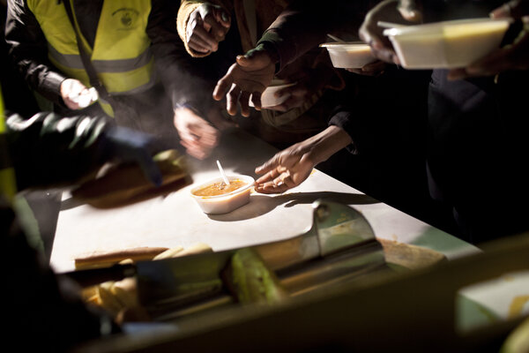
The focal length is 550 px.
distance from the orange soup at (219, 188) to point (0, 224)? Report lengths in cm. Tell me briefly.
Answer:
Close to 70.9 cm.
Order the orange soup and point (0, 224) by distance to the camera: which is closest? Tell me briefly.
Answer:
Point (0, 224), it seems.
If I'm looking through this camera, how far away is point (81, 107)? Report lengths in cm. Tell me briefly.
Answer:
144.4 cm, roughly.
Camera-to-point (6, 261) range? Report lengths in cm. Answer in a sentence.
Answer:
Point (6, 261) sits about 63.8 cm away.
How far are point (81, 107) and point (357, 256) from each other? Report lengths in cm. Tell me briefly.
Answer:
Looks like 89.8 cm.
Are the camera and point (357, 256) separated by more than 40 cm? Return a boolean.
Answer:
true
